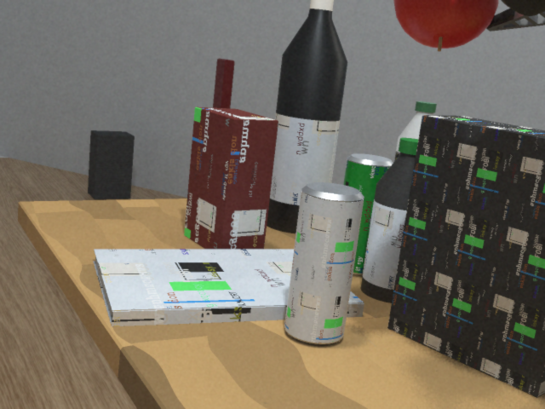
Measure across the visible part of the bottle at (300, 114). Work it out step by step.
Physical size ≈ 8.4 cm
Edge pixels: (276, 112), (339, 119)
Size in pixels = √((339 - 276)² + (119 - 112)²) = 63 px
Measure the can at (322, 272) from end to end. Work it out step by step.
Physical size ≈ 13.9 cm
Edge pixels: (313, 345), (334, 183)
Size in pixels = √((334 - 313)² + (345 - 183)²) = 163 px
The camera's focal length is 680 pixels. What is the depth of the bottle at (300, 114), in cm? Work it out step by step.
Distance from the camera = focal length × physical size / size in pixels = 680 × 8.4 / 63 = 90.7 cm
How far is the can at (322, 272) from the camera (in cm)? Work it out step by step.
Distance from the camera = focal length × physical size / size in pixels = 680 × 13.9 / 163 = 58.0 cm
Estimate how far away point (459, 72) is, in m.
3.44
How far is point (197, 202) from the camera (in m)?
0.82
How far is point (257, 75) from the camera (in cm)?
390.1
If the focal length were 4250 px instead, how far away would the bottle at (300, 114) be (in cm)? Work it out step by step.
Distance from the camera = focal length × physical size / size in pixels = 4250 × 8.4 / 63 = 566.7 cm
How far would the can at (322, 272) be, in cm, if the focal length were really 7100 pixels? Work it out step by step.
Distance from the camera = focal length × physical size / size in pixels = 7100 × 13.9 / 163 = 605.5 cm
